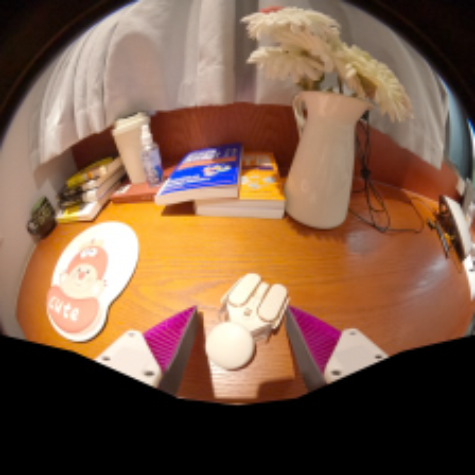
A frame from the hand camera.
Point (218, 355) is 25mm above the table.
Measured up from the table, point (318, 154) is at 119mm.
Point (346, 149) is 137mm above the table.
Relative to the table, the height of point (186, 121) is 135mm.
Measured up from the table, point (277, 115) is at 143mm.
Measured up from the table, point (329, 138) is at 148mm.
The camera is 201mm above the table.
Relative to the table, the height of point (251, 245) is 0mm.
